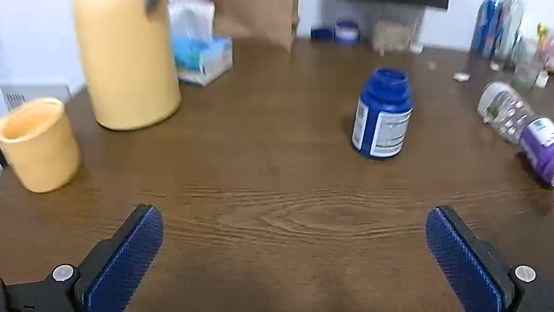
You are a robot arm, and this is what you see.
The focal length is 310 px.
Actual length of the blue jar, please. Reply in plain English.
It comes to about 10.6cm.
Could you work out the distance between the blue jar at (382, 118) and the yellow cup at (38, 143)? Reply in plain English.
About 37.3cm.
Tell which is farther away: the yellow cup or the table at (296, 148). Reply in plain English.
The table, it's more distant.
